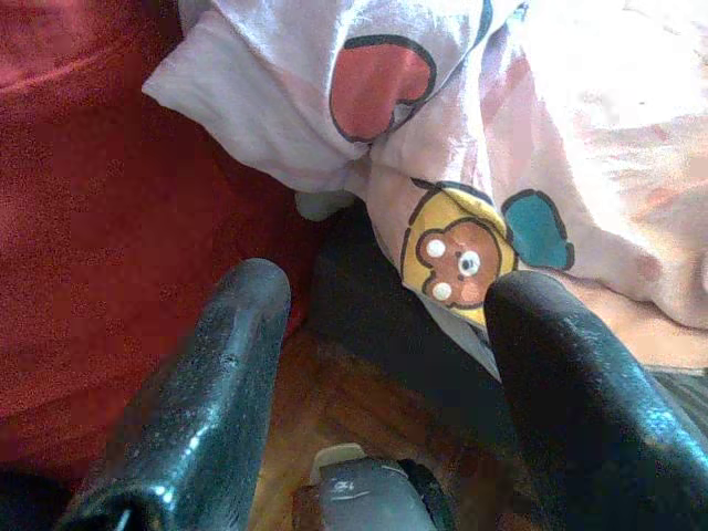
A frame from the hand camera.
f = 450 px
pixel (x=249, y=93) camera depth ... 213 mm
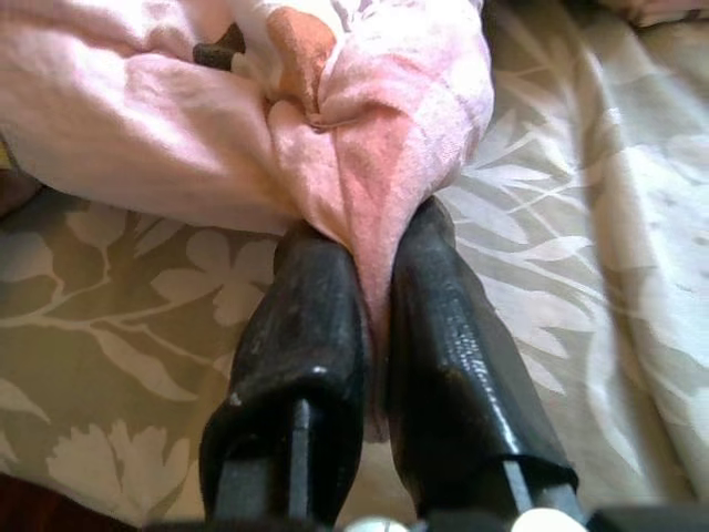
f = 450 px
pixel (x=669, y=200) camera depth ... 179 mm
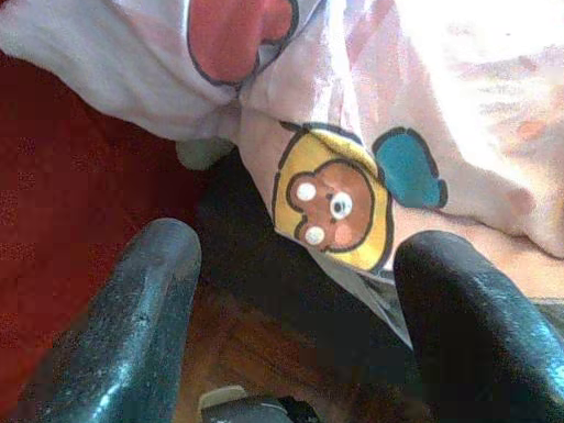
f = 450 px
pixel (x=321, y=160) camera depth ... 235 mm
